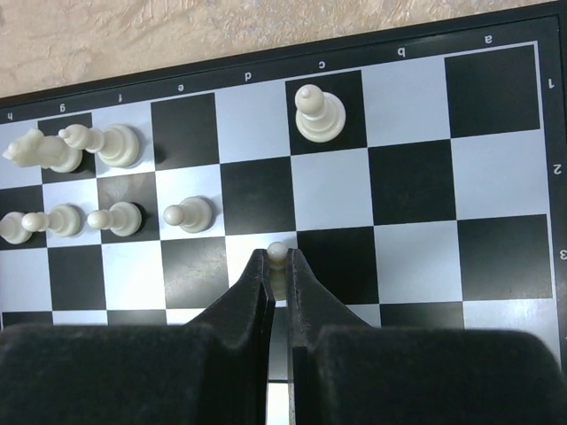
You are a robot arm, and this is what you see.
point (x=354, y=126) camera range: 15.6 cm
camera-to-point (x=241, y=142) distance: 16.6 cm
point (x=163, y=254) depth value: 17.5 cm
point (x=86, y=239) range from camera: 18.4 cm
point (x=286, y=142) camera distance: 16.2 cm
measured distance point (x=286, y=142) to point (x=241, y=142): 2.0 cm
camera-to-point (x=530, y=38) distance: 14.3 cm
